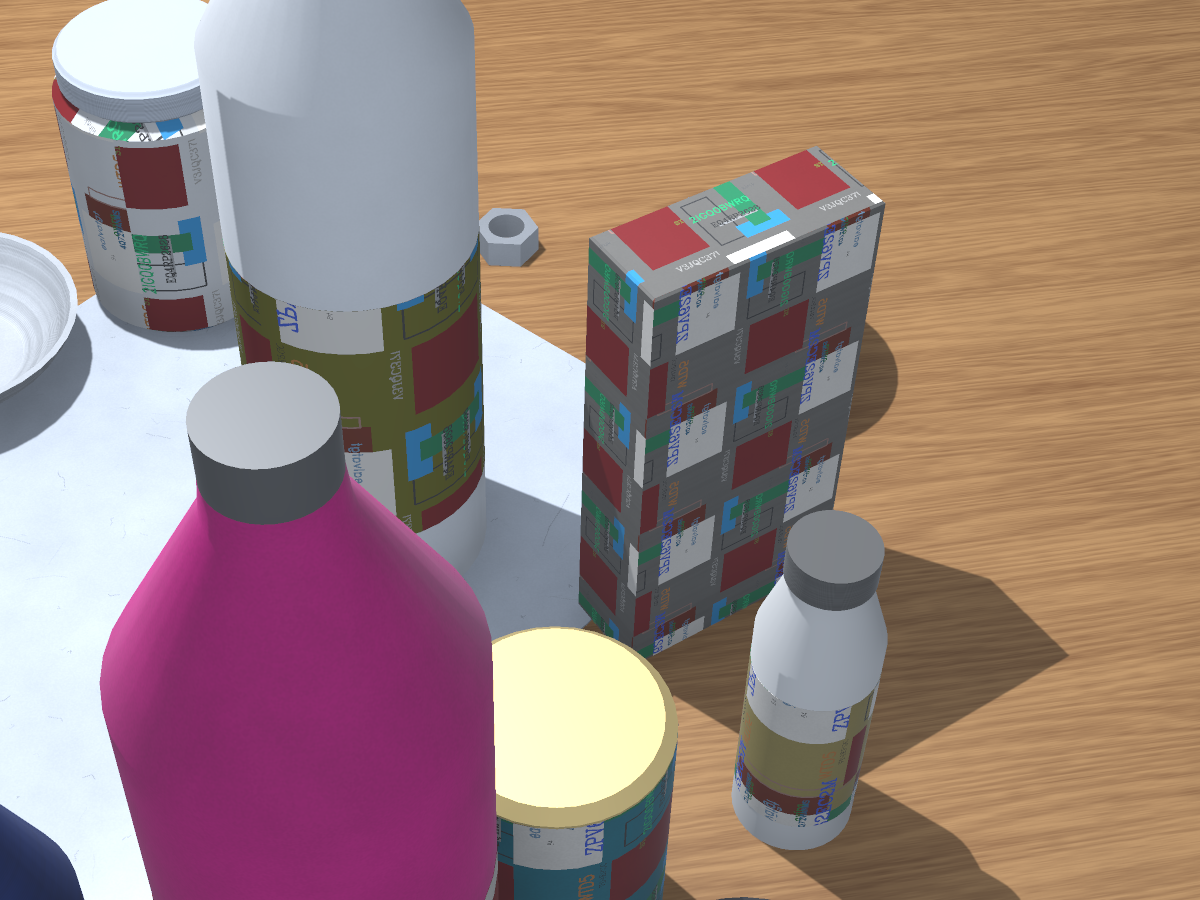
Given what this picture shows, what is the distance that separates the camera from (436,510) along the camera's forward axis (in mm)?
710

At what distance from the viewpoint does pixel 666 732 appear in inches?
22.39

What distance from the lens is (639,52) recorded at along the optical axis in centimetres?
100.6

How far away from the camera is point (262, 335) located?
64.8 centimetres

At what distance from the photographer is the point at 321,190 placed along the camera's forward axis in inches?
23.22

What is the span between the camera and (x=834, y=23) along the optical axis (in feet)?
3.378

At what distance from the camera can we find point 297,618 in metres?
0.386

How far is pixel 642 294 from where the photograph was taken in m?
0.593

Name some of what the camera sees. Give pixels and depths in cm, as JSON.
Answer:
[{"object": "jar", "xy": [142, 162], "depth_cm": 76.9}, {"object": "box", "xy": [718, 391], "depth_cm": 63.8}]

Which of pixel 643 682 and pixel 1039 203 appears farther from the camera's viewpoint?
pixel 1039 203

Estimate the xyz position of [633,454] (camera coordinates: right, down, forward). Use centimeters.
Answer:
(1.1, 0.2, 64.5)

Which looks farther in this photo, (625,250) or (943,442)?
(943,442)

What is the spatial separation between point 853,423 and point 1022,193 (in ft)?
0.619

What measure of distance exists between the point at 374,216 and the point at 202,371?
0.828 ft

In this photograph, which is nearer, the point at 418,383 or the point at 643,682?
the point at 643,682

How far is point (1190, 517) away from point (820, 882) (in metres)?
0.241

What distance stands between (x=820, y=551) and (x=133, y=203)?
355mm

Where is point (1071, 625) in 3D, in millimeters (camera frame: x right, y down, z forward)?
(184, 69, 742)
